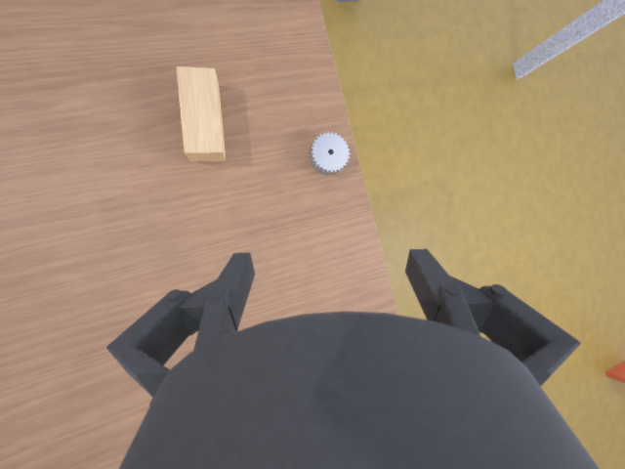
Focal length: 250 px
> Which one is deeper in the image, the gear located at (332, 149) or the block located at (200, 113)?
gear
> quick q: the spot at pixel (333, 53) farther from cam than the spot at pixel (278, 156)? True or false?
true
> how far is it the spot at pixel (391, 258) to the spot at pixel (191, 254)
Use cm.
122.3
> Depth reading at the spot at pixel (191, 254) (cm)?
25.6
